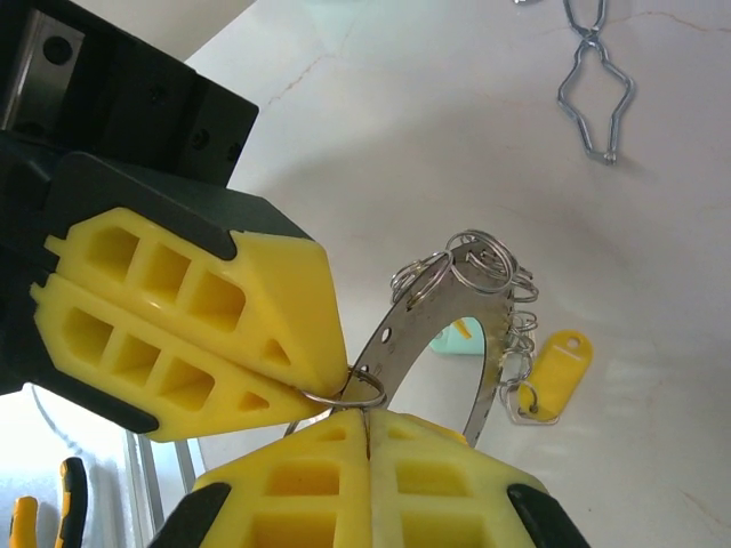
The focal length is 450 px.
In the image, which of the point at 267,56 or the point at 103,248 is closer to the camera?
the point at 103,248

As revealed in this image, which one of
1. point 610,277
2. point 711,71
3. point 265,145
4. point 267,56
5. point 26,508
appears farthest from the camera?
point 267,56

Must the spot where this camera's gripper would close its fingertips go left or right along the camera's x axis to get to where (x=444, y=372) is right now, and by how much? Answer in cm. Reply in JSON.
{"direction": "right", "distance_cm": 4.4}

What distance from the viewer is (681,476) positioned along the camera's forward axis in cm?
18.5

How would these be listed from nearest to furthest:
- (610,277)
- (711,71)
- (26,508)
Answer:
(610,277) → (711,71) → (26,508)

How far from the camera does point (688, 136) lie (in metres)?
0.246

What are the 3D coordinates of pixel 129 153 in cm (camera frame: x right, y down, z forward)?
(-6.3, -3.2, 12.0)

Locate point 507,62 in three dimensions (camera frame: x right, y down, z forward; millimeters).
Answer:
(106, -155, 327)

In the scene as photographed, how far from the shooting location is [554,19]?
1.065ft

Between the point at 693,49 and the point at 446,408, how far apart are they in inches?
10.22

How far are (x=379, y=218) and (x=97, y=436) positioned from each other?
10.59 inches

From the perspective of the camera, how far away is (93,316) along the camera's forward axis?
98mm

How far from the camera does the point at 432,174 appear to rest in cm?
31.1

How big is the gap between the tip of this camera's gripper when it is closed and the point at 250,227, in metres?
0.050

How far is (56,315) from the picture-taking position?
0.310 feet

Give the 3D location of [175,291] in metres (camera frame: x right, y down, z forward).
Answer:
(-0.040, 0.004, 0.094)

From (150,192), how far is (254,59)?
45.9 centimetres

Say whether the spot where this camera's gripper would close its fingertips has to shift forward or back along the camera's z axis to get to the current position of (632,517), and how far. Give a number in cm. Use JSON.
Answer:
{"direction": "forward", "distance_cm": 9.2}

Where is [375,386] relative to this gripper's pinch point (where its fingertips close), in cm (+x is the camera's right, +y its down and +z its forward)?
(0.2, -0.6, 1.7)

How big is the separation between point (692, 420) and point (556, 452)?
0.190ft

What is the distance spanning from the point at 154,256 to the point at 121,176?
17 millimetres

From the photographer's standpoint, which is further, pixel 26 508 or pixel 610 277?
pixel 26 508

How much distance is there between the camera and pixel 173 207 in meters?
0.088

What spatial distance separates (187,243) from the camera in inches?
3.49

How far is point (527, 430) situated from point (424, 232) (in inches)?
5.29

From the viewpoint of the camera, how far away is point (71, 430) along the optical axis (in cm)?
35.3

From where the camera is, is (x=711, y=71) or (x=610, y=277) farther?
(x=711, y=71)
